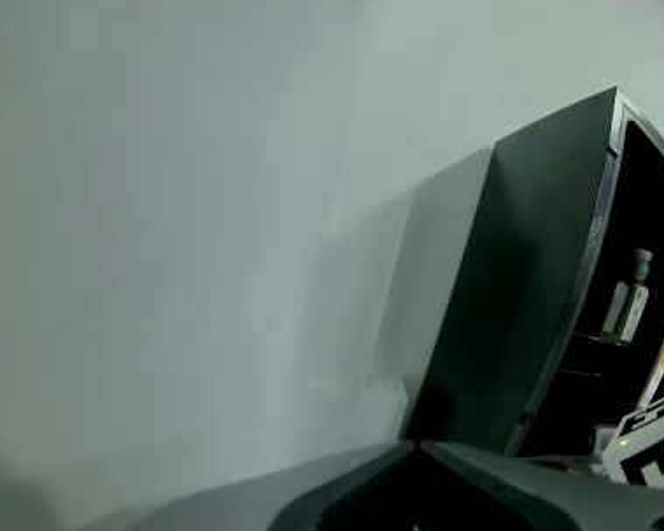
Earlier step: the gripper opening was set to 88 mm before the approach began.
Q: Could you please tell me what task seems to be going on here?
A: Possibly reaching toward an open cabinet
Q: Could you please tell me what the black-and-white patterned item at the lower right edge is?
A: It looks like part of a printed square marker, the kind used for visual tracking.
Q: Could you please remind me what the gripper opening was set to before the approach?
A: The gripper opening was set to 88 mm.
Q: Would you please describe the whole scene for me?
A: A plain pale wall fills the left and centre of the view, and a dark, box-like cabinet or small fridge stands tilted on the right with a few light-coloured items inside. Dark gripper parts show along the bottom edge, with part of a black-and-white patterned marker at the lower right.
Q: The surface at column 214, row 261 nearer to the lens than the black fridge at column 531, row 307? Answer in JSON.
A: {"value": false}
